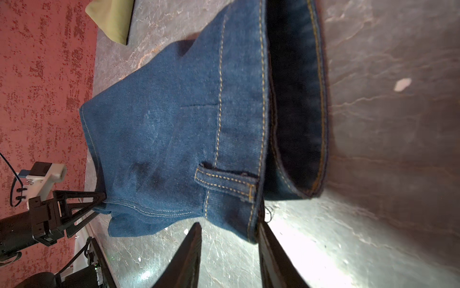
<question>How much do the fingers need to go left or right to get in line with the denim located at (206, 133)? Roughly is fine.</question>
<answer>left: 2 cm</answer>
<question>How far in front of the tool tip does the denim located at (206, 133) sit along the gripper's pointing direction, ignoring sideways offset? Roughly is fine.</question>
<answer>roughly 6 cm</answer>
